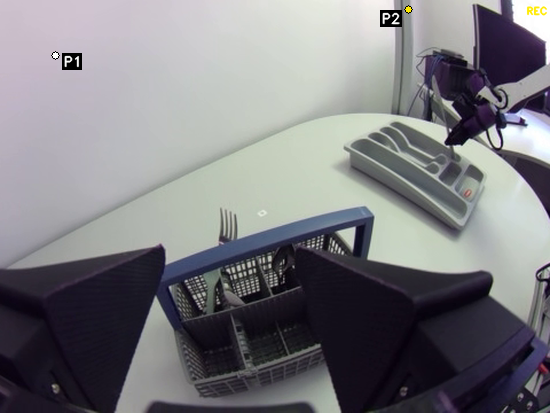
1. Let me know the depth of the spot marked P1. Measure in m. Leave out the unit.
0.320
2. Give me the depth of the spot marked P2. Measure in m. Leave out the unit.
0.651
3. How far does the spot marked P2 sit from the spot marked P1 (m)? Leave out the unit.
1.089
